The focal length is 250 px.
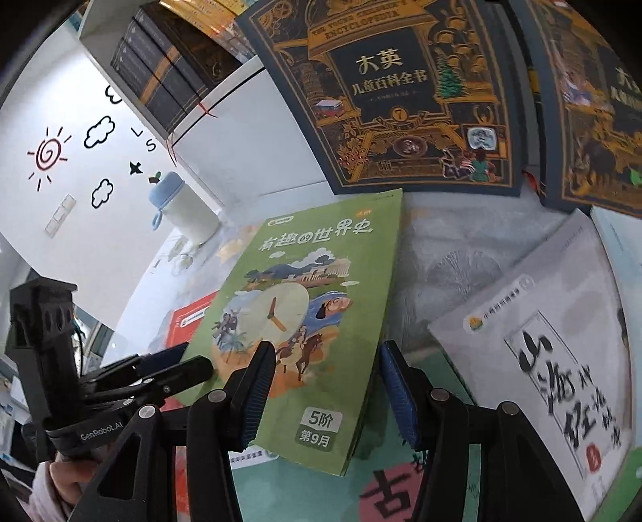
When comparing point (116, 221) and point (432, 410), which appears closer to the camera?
point (432, 410)

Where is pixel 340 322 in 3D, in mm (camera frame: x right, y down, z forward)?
(10, 22, 141)

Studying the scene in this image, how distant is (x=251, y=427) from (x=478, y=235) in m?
0.180

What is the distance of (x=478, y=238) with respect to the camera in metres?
0.151

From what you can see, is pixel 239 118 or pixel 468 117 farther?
pixel 239 118

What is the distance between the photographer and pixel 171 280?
0.392 meters

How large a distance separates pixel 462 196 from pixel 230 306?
8.82 inches

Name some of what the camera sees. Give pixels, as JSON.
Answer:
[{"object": "white book", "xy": [542, 361]}, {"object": "teal book", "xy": [321, 498]}]

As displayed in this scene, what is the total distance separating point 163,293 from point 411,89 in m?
0.462

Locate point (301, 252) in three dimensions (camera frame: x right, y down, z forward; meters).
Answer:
(-0.018, -0.026, 0.203)

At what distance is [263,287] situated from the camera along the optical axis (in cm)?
19.7

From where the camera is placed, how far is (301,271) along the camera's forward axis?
0.186 m

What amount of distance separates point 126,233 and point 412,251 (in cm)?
153.1

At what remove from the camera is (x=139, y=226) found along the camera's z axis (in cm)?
113.5

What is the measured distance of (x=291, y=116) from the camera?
0.218 metres

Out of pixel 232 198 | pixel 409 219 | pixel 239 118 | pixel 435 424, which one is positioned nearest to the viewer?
pixel 435 424

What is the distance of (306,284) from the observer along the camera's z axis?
174 mm

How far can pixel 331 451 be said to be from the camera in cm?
9.8
